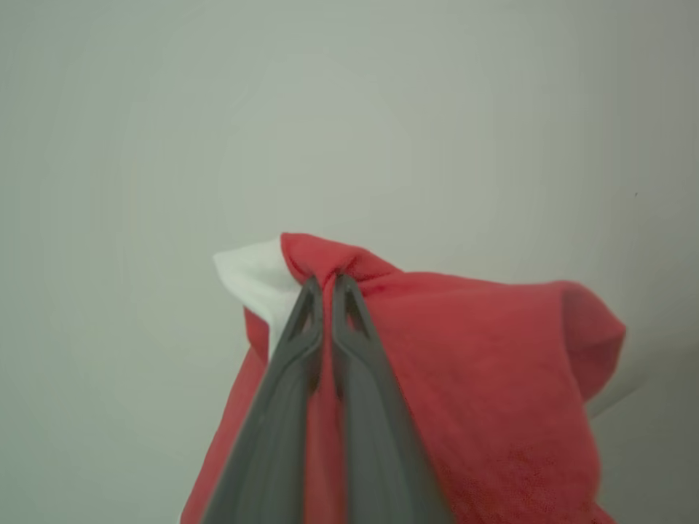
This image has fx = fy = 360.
| depth of the spot at pixel <321, 209> | 41.1cm. |
| distance from camera to the spot at pixel <186, 280> | 36.2cm. |
| depth reading for the spot at pixel <676, 30> | 64.8cm. |
| the spot at pixel <411, 103> distance from lens | 49.2cm. |
| distance camera to the spot at pixel <620, 124> | 64.8cm. |
